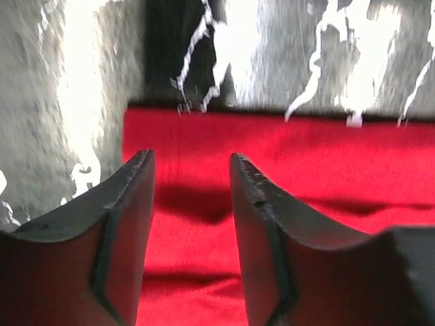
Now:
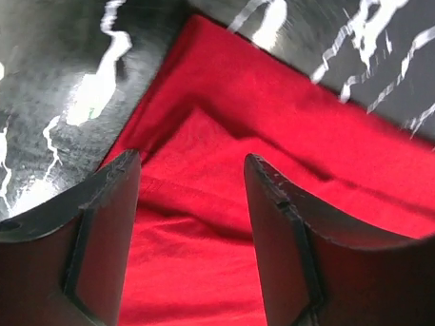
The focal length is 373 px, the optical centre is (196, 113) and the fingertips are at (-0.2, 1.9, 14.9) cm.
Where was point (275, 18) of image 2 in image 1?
[225, 46]
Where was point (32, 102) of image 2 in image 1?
[39, 193]
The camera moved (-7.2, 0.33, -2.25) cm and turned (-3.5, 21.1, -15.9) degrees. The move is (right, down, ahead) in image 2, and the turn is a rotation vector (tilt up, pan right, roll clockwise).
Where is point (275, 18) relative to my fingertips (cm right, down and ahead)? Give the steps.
Match in image 1: (225, 46)
Lens distortion: small
Corrected for the turn = (225, 46) rotated by (3.5, -21.1, 15.9) degrees = (108, 11)
Parallax in x = 108 − 275 = -167 px
Pixels from centre = 108 − 196 = -88 px
Depth = (focal length × move right − pixels from centre × move ahead) ÷ parallax = (373 × (-7.2) − (-88) × (-2.25)) ÷ (-167) = (-2685.6 − 198) ÷ (-167) = -2883.6 ÷ (-167) = 17.3 cm
Right of the camera = (x − centre x) × depth ÷ focal length = (275 − 196) × 17.3 ÷ 373 = 3.7 cm
Down from the camera = (y − centre y) × depth ÷ focal length = (18 − 113) × 17.3 ÷ 373 = -4.4 cm
Offset = (right, down, depth) − fingertips = (3.7, -4.4, 17.3) − (-0.2, 1.9, 14.9) = (3.9, -6.3, 2.4) cm
Between the fingers? no
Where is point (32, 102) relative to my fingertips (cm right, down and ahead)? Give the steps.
Match in image 1: (39, 193)
Lens distortion: small
Corrected for the turn = (39, 193) rotated by (3.5, -21.1, 15.9) degrees = (-178, 108)
Parallax in x = -178 − 32 = -210 px
Pixels from centre = -178 − 196 = -374 px
Depth = (focal length × move right − pixels from centre × move ahead) ÷ parallax = (373 × (-7.2) − (-374) × (-2.25)) ÷ (-210) = (-2685.6 − 841.5) ÷ (-210) = -3527.1 ÷ (-210) = 16.8 cm
Right of the camera = (x − centre x) × depth ÷ focal length = (32 − 196) × 16.8 ÷ 373 = -7.4 cm
Down from the camera = (y − centre y) × depth ÷ focal length = (102 − 113) × 16.8 ÷ 373 = -0.5 cm
Offset = (right, down, depth) − fingertips = (-7.4, -0.5, 16.8) − (-0.2, 1.9, 14.9) = (-7.2, -2.4, 1.9) cm
Between the fingers? no
